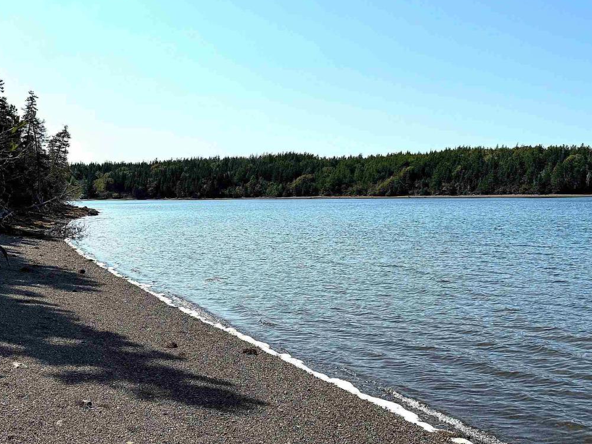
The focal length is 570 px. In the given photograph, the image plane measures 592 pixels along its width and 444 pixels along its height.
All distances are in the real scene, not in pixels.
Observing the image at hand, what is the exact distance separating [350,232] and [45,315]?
4649cm

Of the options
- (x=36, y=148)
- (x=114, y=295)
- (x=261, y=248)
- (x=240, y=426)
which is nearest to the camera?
(x=240, y=426)

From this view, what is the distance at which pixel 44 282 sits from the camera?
22.0 meters

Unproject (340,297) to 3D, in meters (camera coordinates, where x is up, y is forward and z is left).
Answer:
(-2.97, 23.19, -1.69)

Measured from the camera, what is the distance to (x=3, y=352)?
11551mm

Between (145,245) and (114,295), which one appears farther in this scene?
(145,245)

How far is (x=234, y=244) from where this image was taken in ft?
154

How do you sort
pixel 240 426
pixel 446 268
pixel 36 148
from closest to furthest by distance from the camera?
pixel 240 426 → pixel 446 268 → pixel 36 148

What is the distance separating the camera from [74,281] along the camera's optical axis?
23.3 meters

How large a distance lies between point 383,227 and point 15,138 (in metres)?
58.5

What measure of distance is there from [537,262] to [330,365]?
25.5m

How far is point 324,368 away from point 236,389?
3.06m

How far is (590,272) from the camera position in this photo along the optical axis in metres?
32.0

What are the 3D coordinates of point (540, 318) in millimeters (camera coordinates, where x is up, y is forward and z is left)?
(-3154, 19955, -7972)

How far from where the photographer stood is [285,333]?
56.6 feet

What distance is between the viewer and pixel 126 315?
17.4m

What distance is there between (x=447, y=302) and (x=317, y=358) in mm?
9211

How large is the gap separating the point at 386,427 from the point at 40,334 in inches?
340

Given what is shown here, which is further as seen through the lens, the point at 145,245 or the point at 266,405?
the point at 145,245

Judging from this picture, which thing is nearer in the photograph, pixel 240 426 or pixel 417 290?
pixel 240 426

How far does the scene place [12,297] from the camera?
1798cm

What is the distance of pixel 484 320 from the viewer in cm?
1932

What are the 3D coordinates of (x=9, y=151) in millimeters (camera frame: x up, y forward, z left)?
(934, 7173, 3780)
